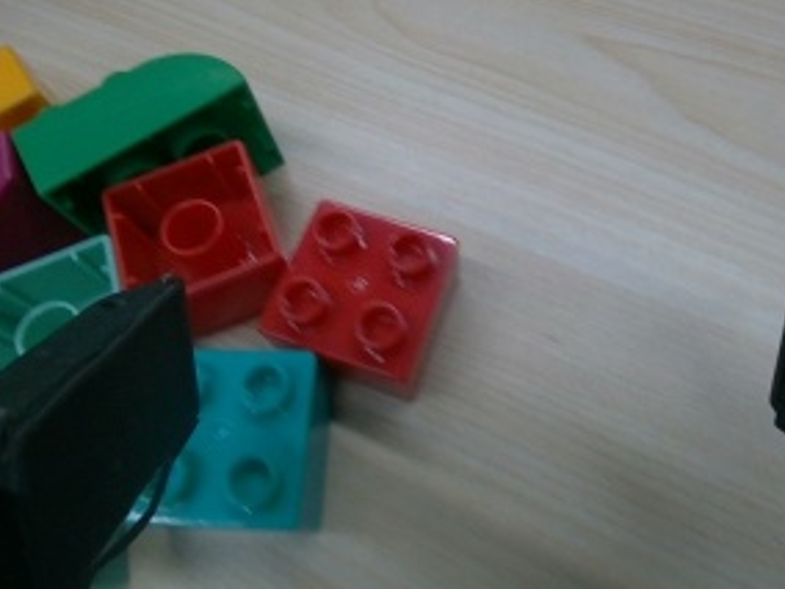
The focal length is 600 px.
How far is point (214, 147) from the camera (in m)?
0.141
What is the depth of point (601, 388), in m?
0.128
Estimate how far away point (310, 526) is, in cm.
11.2
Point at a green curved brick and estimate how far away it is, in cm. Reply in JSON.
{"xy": [169, 109], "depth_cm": 12.8}
